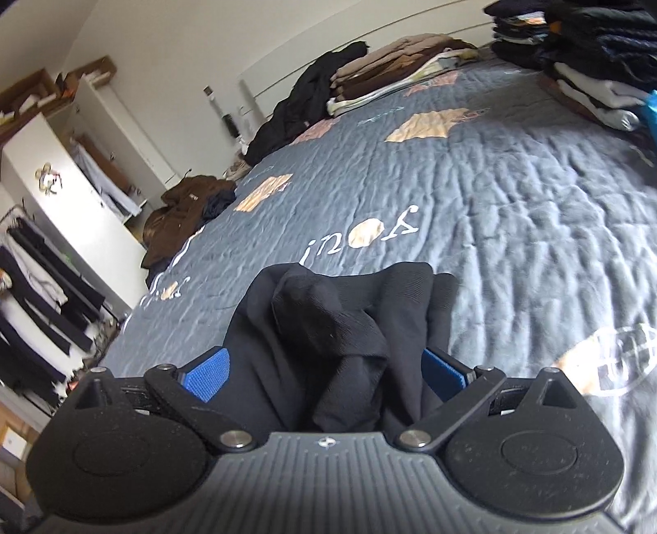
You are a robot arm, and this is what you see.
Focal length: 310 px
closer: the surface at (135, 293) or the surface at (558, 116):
the surface at (558, 116)
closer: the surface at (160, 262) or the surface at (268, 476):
the surface at (268, 476)
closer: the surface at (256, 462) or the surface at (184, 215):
the surface at (256, 462)
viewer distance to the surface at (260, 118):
1.78 m
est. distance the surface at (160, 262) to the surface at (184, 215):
0.24 m
